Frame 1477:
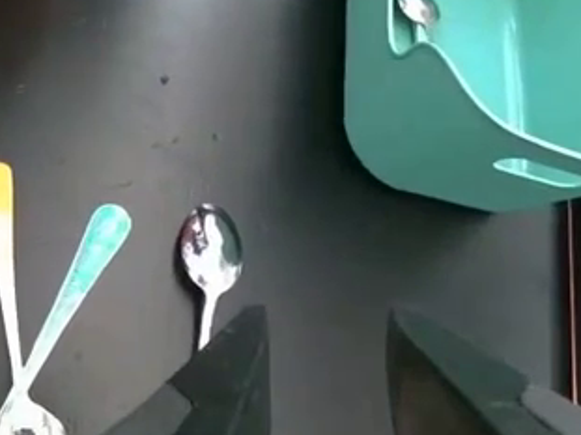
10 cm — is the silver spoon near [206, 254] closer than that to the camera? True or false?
False
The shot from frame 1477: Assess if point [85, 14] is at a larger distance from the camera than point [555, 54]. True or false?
False
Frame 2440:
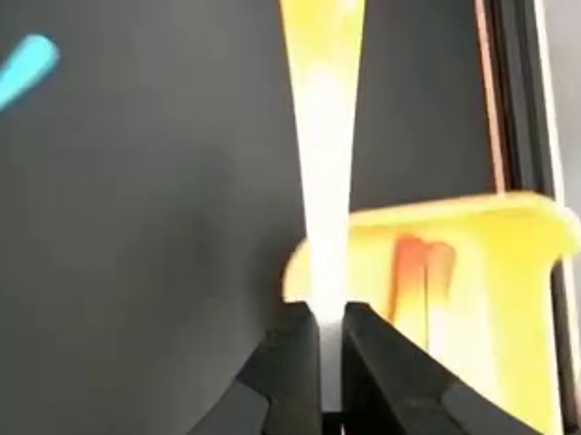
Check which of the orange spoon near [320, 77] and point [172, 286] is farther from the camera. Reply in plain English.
Point [172, 286] is the more distant one.
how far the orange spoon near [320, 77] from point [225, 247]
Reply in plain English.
It's about 23.8 cm.
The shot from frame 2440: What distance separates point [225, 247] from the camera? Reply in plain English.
Around 34.1 cm.
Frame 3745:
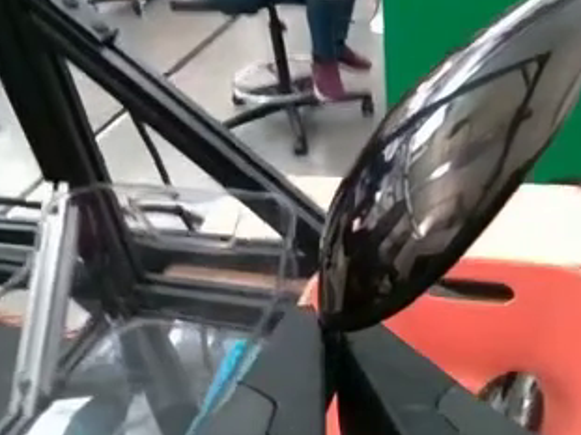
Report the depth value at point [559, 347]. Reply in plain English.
It's 29.2 cm away.
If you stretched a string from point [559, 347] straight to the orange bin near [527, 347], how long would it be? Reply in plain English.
Roughly 1.6 cm.
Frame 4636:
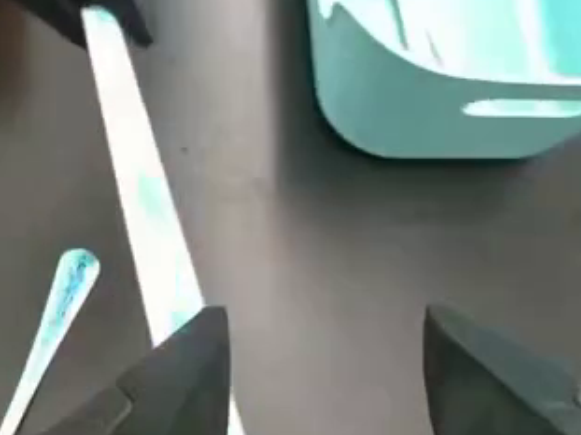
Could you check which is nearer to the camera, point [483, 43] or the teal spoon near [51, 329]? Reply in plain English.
It's the teal spoon near [51, 329].
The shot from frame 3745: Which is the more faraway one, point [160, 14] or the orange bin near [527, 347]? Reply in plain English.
Point [160, 14] is further.
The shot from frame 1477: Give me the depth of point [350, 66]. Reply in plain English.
It's roughly 38.9 cm from the lens.
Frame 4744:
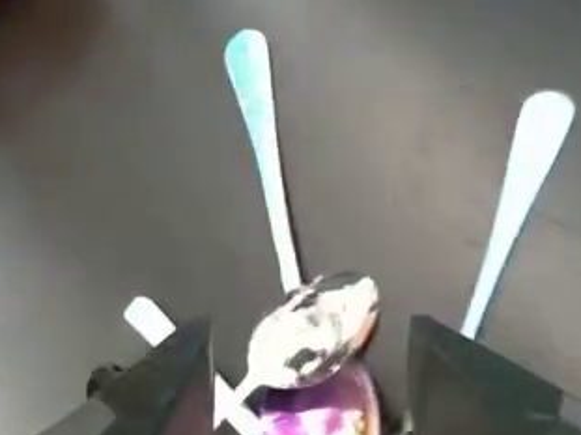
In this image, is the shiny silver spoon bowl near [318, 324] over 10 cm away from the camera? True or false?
True
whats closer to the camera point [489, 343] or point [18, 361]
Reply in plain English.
That would be point [489, 343].
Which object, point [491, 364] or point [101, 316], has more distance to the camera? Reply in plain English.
Point [101, 316] is further.
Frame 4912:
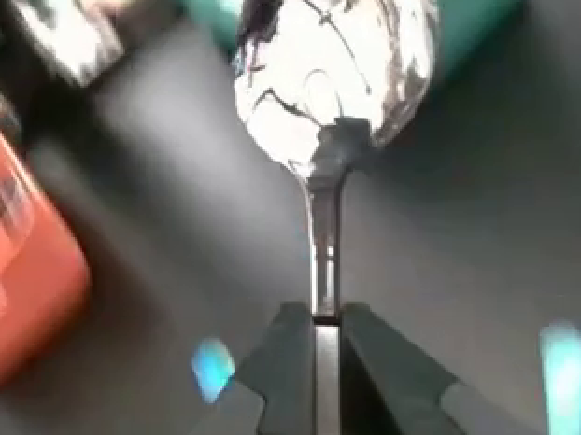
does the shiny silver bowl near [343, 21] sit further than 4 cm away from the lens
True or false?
True
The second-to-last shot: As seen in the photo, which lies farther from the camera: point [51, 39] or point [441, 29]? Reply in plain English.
Point [51, 39] sits farther back.
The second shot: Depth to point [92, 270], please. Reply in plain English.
About 32.9 cm.
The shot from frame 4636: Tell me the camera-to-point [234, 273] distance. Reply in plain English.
I'd estimate 33.1 cm.
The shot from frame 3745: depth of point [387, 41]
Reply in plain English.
Approximately 160.4 cm.
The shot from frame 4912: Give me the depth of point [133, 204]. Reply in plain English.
It's 43.1 cm away.
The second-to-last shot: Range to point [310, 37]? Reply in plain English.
Close to 27.0 cm.
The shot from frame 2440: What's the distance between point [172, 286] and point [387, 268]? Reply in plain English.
Around 12.2 cm, point to point.
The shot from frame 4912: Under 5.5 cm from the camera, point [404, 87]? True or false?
False
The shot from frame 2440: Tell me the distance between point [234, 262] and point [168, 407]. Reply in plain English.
That's roughly 9.0 cm.
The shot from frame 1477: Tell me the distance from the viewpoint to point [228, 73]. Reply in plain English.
I'd estimate 37.4 cm.
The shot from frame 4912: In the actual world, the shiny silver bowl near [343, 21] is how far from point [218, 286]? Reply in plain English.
Looks like 27.3 cm.
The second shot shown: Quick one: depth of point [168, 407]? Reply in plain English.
Close to 33.5 cm.
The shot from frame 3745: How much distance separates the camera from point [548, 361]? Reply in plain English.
About 29.8 cm.
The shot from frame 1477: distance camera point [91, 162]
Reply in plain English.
That's 31.8 cm.
